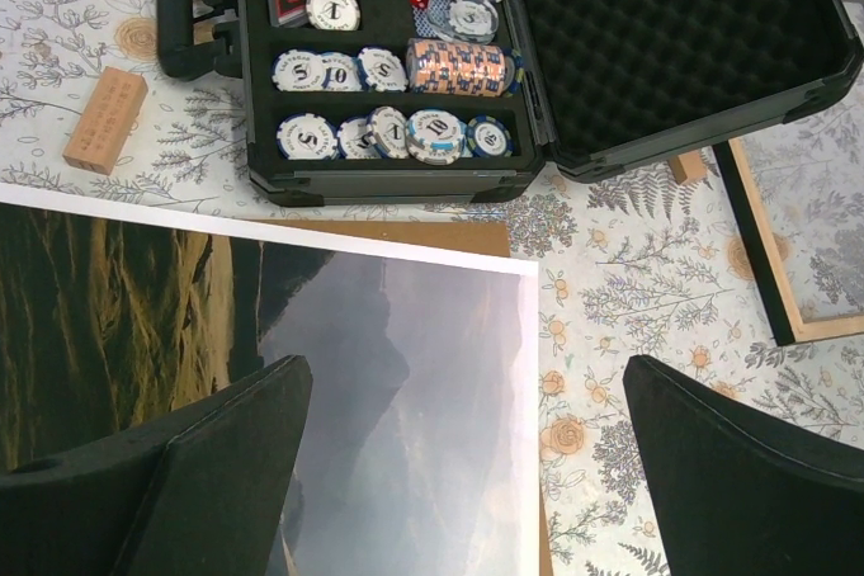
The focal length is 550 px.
1. Along the line the hand is pointing, how far ahead of the fingertips does the poker chip case at (671, 65) lie in cm? Tell me briefly.
It's 30.6 cm.
2. Measure how far the small wood block at (93, 150) is from the gripper's fingertips. (Unit: cm) Tell me briefly.
approx 34.4 cm
3. Is the poker chip case at (671, 65) left or right of the gripper, and by how much in cm? Tell me briefly.
About 14.5 cm to the right.
